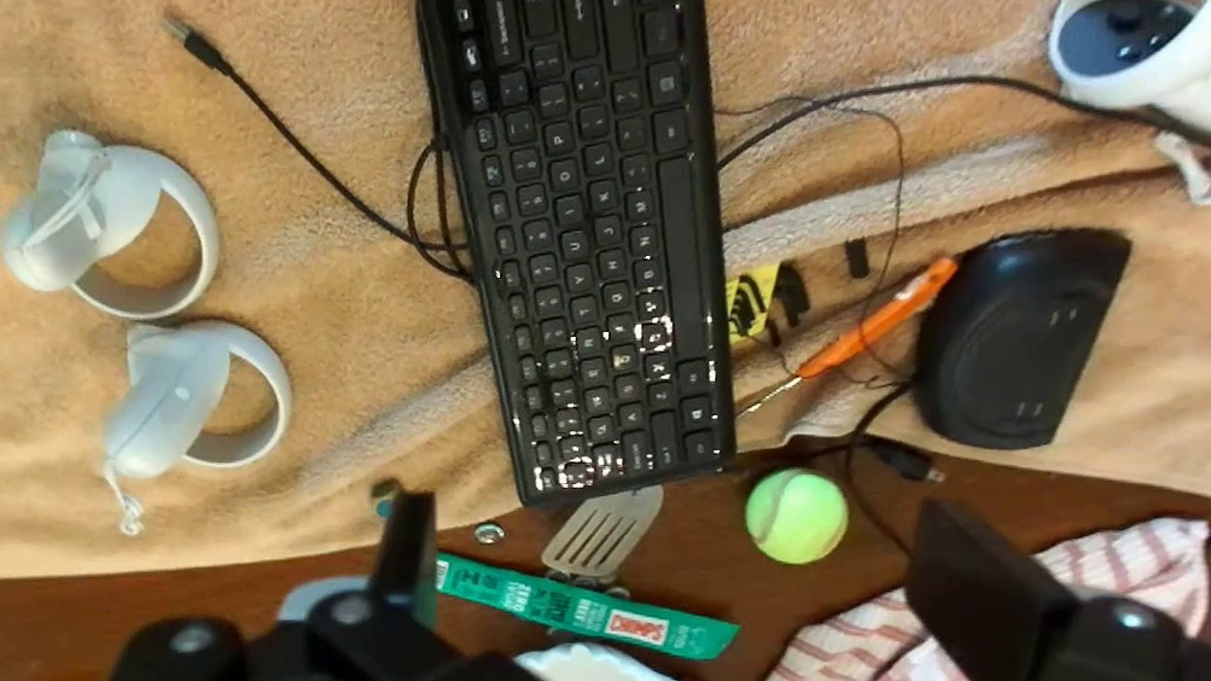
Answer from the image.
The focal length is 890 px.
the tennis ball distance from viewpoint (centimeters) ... 57.1
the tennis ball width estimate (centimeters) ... 6.6
